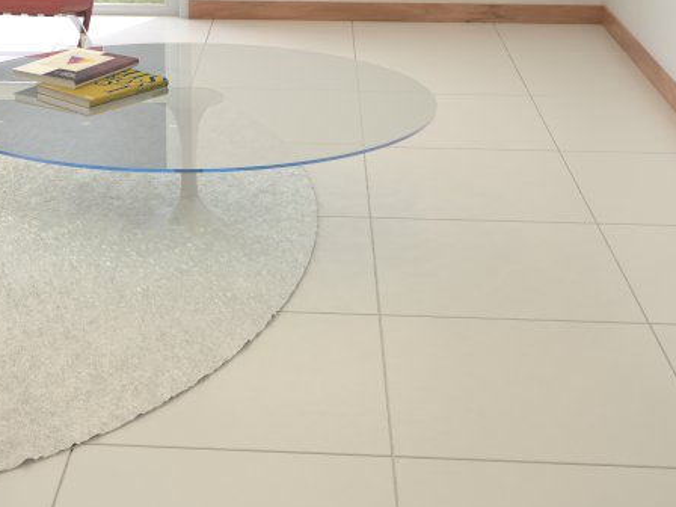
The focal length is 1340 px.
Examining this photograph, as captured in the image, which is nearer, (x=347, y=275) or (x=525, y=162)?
(x=347, y=275)

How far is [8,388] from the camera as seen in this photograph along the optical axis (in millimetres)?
3132

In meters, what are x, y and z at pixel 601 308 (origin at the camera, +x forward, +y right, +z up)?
(3.69, 0.70, -0.14)

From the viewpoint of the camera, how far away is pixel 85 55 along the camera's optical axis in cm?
424

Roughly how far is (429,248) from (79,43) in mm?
2290

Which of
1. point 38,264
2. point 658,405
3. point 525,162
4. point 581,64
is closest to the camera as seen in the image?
point 658,405

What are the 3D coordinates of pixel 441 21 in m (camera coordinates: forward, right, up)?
(6.71, 0.52, 1.16)

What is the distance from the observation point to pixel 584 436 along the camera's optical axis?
3.07 metres

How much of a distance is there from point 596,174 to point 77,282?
6.28 feet

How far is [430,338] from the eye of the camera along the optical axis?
349 centimetres

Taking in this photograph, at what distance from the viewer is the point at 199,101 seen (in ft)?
13.0

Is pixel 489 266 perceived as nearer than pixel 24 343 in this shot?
No

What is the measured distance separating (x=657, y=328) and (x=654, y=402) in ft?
1.32

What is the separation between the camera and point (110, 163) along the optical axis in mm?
3440

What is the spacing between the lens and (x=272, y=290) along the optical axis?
12.1ft

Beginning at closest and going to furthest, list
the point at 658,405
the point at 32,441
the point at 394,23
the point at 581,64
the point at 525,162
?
1. the point at 32,441
2. the point at 658,405
3. the point at 525,162
4. the point at 581,64
5. the point at 394,23

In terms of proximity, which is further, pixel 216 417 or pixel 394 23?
pixel 394 23

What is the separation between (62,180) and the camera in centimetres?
445

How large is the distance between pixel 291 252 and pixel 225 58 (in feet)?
2.81

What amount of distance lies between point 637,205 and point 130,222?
5.34 feet

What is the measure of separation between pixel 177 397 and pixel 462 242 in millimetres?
1256

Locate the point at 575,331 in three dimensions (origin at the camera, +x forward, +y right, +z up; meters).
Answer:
(3.56, 0.61, -0.20)

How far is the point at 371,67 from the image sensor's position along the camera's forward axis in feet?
14.4
